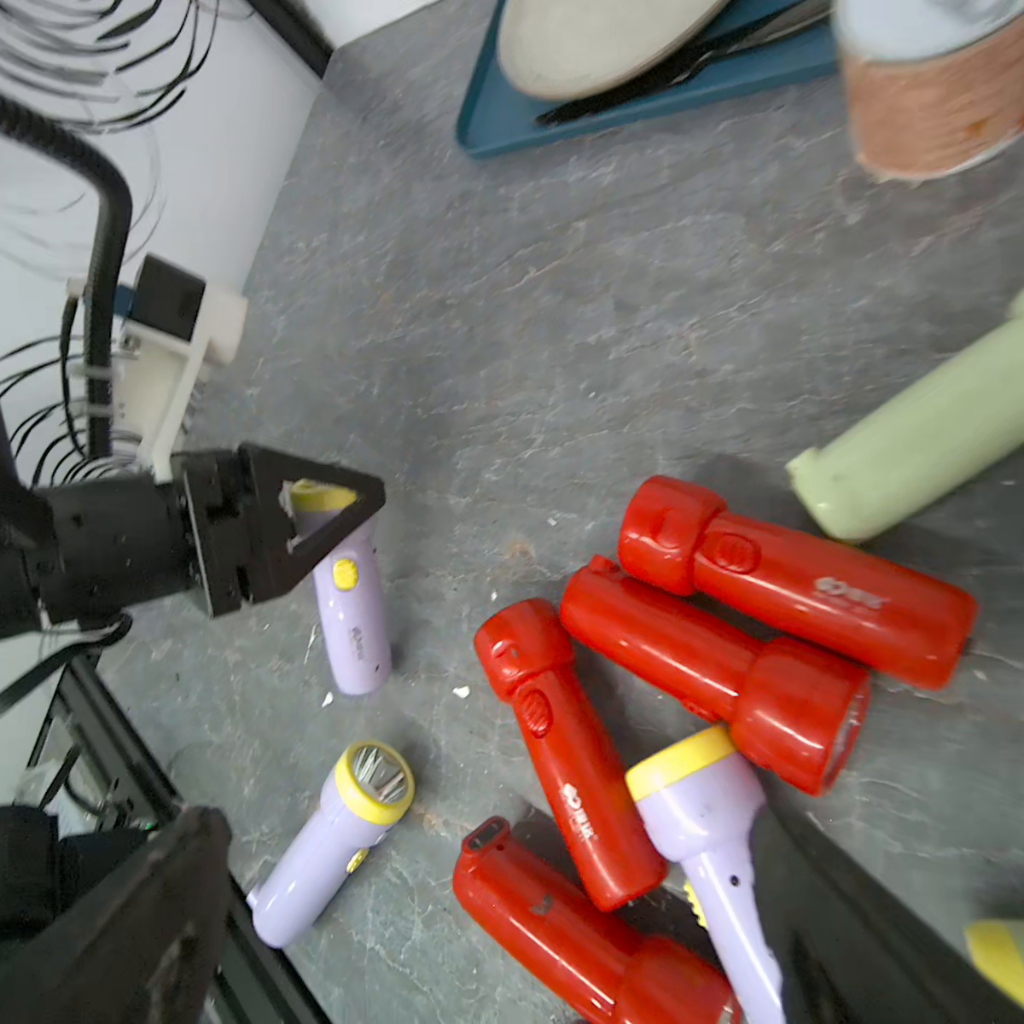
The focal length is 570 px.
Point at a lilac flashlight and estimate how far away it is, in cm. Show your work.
Position in the image: (369, 783)
Edges: (266, 944), (395, 751)
Span in the image = √((395 − 266)² + (944 − 751)²) = 232 px
Physical span ≈ 12.8 cm
Depth = focal length × physical span / span in the image = 570 × 12.8 / 232 = 31.4 cm
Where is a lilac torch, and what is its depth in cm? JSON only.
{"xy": [346, 573], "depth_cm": 31.7}
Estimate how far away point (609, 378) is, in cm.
32.4
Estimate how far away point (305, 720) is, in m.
0.402
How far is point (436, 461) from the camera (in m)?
0.389
